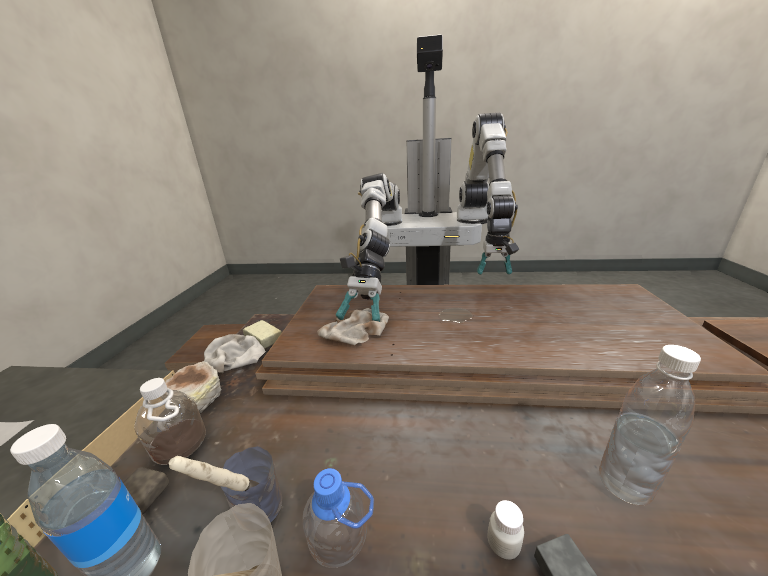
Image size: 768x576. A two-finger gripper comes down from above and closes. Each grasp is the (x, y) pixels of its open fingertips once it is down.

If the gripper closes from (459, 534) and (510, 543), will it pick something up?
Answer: No

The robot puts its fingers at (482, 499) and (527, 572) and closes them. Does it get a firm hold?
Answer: Yes

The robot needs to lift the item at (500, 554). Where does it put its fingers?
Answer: [[480, 518], [533, 546]]

